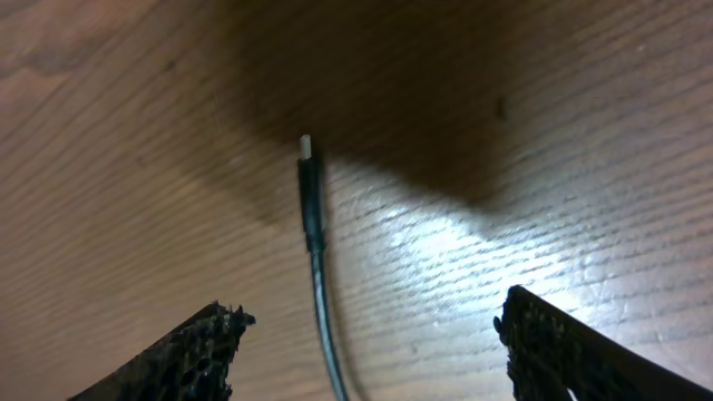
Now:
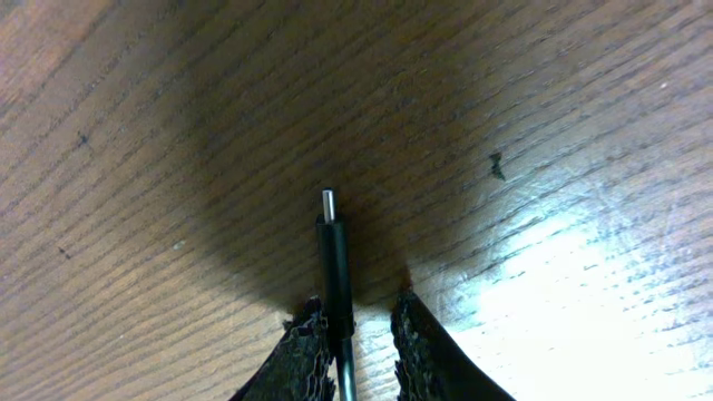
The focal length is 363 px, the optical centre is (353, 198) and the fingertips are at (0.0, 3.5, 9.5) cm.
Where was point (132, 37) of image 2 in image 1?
out of view
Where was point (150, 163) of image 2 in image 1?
[221, 89]
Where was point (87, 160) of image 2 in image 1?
[169, 84]
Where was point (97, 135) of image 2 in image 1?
[182, 62]
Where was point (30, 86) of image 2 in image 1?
[134, 17]
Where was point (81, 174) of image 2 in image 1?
[163, 95]
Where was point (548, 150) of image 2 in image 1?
[544, 98]
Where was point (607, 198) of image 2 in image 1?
[588, 142]
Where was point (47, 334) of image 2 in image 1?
[116, 233]
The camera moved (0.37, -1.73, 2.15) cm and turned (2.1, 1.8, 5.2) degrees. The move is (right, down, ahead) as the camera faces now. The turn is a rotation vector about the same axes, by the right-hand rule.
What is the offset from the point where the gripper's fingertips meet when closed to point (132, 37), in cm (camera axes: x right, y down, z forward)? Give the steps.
In image 1: out of view, so can't triangulate
Depth ≈ 8.0 cm
Right of the camera = (x - centre x) · depth / focal length = (132 - 353) · 8.0 / 363 = -4.9 cm
Down from the camera = (y - centre y) · depth / focal length = (37 - 198) · 8.0 / 363 = -3.5 cm
Offset = (right, down, depth) - fingertips = (-4.9, -3.5, 8.0) - (0.0, 3.5, 9.5) = (-4.9, -7.0, -1.5) cm
Between the fingers? no
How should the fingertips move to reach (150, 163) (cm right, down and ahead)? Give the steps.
In image 1: (221, 89)
Lens distortion: small
Without the rotation = (221, 89) rotated by (-2.1, -1.8, -5.2) degrees = (200, 115)
Parallax in x = 200 - 150 = 50 px
Pixels from centre = 200 - 353 = -153 px
Depth = (focal length · move right - pixels from centre · move ahead) / parallax = (363 · 0.37 - (-153) · 2.15) / 50 = (134.31 - (-328.95)) / 50 = 463.26 / 50 = 9.3 cm
Right of the camera = (x - centre x) · depth / focal length = (150 - 353) · 9.3 / 363 = -5.2 cm
Down from the camera = (y - centre y) · depth / focal length = (163 - 198) · 9.3 / 363 = -0.9 cm
Offset = (right, down, depth) - fingertips = (-5.2, -0.9, 9.3) - (0.0, 3.5, 9.5) = (-5.2, -4.4, -0.2) cm
Between the fingers? no
